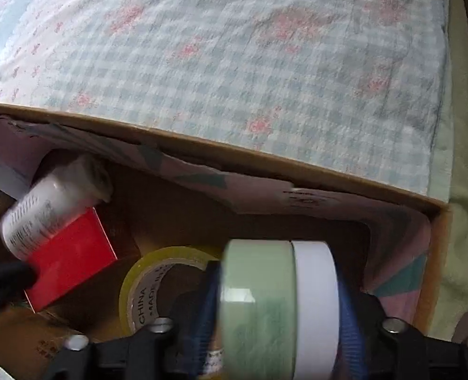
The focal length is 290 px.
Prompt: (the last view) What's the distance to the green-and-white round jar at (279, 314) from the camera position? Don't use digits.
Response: Nine centimetres

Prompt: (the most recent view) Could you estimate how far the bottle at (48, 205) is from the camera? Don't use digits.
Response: Eighteen centimetres

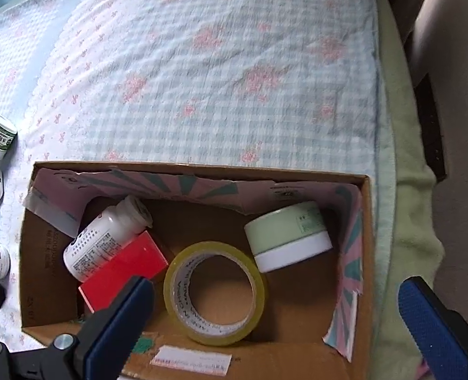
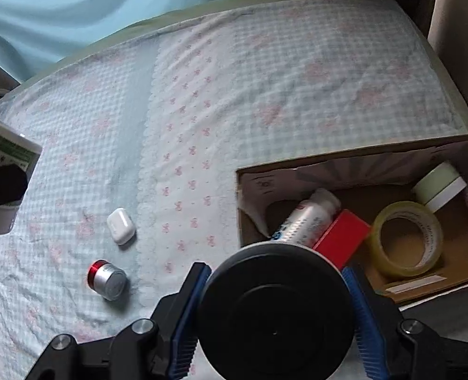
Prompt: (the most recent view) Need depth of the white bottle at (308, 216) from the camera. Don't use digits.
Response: Thirty-four centimetres

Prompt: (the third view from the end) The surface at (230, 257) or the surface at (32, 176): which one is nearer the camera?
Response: The surface at (230, 257)

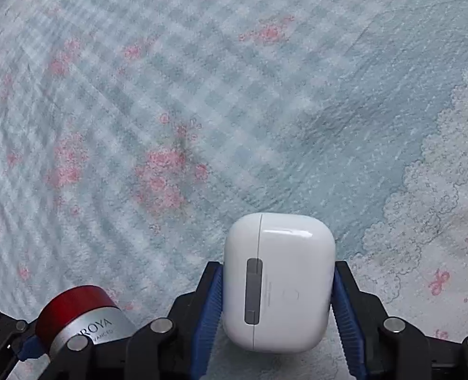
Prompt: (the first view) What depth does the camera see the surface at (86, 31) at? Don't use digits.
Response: Twenty-six centimetres

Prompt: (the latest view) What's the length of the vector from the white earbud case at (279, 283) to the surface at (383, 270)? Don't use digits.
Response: Eight centimetres

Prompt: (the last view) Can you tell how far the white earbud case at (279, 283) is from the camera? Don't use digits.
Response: Ten centimetres

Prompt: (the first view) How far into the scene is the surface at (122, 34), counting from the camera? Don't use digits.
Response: Twenty-five centimetres

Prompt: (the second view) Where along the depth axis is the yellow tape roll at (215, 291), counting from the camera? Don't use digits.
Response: Twenty-eight centimetres

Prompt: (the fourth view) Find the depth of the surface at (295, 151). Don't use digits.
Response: Sixteen centimetres

